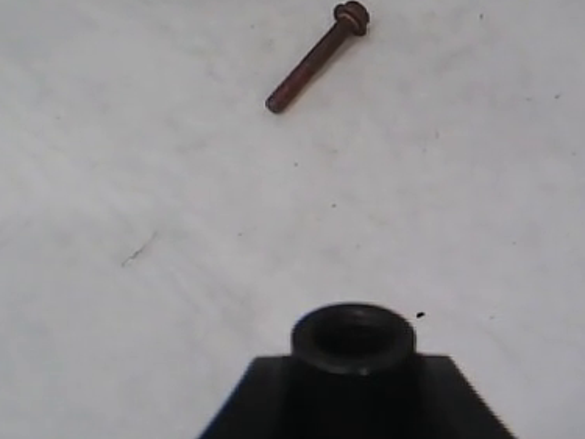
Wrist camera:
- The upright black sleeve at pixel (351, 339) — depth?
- 117 mm.
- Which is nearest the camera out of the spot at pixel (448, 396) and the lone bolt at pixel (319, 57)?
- The spot at pixel (448, 396).
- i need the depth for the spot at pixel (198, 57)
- 401 mm.
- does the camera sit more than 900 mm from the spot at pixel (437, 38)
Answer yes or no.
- No.
